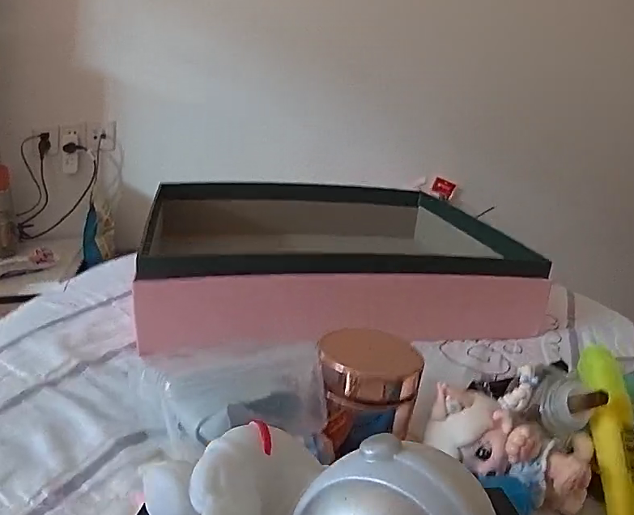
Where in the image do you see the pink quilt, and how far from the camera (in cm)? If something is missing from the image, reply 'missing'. missing
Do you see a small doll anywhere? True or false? true
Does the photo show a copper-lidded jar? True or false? true
